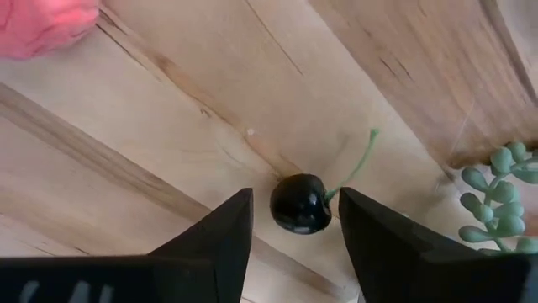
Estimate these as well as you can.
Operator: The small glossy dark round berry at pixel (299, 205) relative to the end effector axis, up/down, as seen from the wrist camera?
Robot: Down 0.5 centimeters
